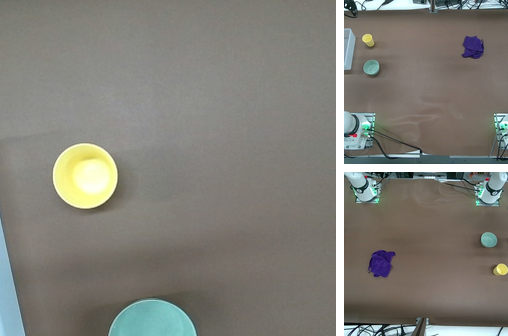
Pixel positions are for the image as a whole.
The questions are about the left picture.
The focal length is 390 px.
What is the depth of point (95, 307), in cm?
55.9
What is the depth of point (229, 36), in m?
0.511
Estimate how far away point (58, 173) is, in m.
0.503
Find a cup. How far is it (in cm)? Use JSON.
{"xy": [85, 176], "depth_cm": 52.8}
